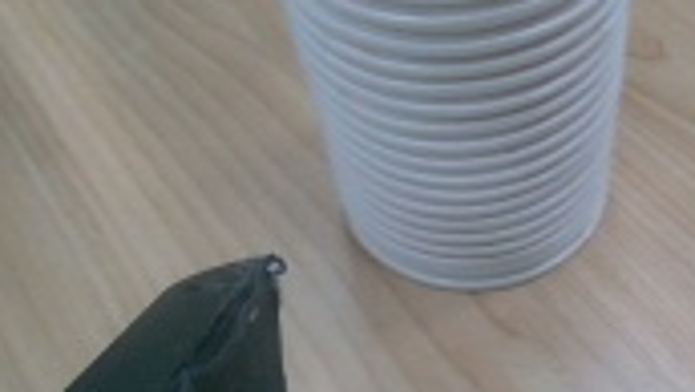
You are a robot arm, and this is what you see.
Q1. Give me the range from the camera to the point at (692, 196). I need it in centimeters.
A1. Somewhere near 22.6 centimeters.

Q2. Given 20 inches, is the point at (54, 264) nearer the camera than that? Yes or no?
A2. Yes.

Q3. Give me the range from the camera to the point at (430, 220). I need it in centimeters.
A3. Around 20.2 centimeters.

